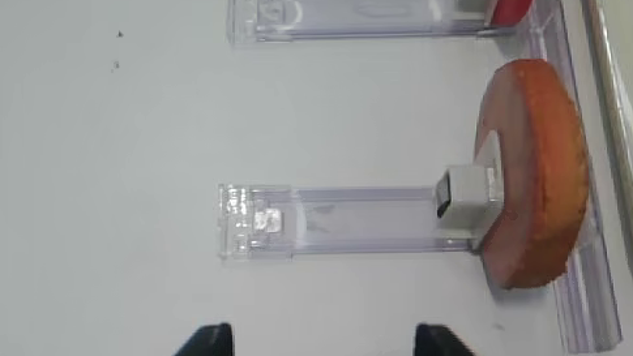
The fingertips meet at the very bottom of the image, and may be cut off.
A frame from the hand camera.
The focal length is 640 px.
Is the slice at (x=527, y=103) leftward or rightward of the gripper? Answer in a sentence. The lateral correction needed for the slice at (x=527, y=103) is to the right.
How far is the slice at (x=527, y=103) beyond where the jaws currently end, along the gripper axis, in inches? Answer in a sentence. The slice at (x=527, y=103) lies ahead of the gripper tips, along the gripper axis, by 5.3 inches.
